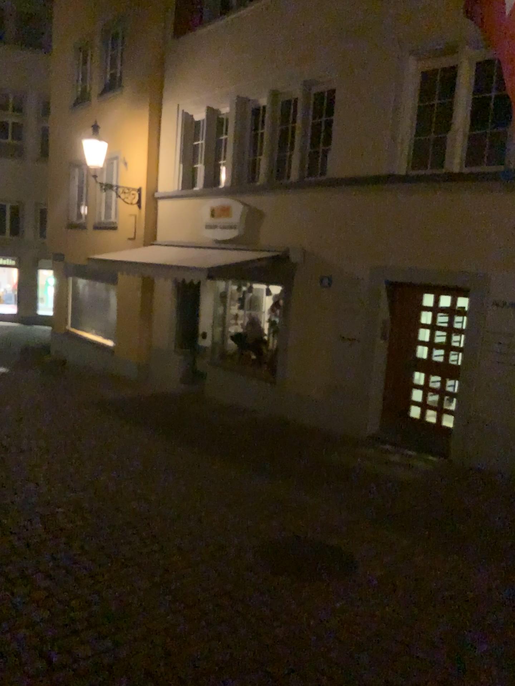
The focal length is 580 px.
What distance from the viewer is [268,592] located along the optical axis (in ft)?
11.3

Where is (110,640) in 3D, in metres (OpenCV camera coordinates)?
(-0.72, 1.50, 2.83)

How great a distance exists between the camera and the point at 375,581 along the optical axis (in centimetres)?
369

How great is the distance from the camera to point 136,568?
3.61 meters

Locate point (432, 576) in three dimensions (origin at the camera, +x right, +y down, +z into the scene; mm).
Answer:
(1166, 1602, 3832)

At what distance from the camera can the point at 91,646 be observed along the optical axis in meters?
2.78

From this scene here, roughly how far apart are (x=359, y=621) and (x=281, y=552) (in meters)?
0.93

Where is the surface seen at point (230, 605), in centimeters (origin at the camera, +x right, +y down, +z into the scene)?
(-15, 153, 325)

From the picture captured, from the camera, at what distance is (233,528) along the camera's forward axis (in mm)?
4391

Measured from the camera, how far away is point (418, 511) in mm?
4996

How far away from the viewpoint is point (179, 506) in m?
4.75

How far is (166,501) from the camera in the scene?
4.85 m

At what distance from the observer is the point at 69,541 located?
3.92 meters

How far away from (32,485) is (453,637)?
3557mm
